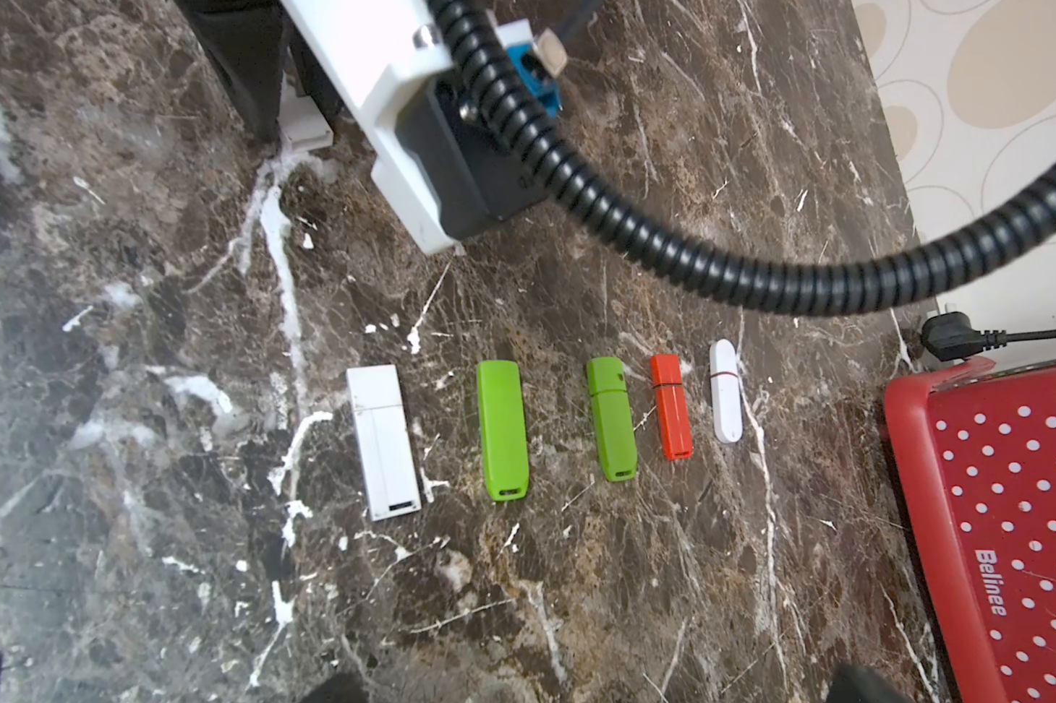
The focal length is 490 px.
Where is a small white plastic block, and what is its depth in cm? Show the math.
Pixel: (720, 355)
Edge pixels: (722, 339), (729, 443)
Apparent size = √((729 − 722)² + (443 − 339)²) = 104 px
True size ≈ 6.0 cm
Depth = focal length × true size / apparent size = 490 × 6.0 / 104 = 28.3 cm
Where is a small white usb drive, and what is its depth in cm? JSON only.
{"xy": [377, 404], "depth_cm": 19.1}
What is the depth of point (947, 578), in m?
0.351
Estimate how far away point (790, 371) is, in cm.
34.3
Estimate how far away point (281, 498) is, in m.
0.175
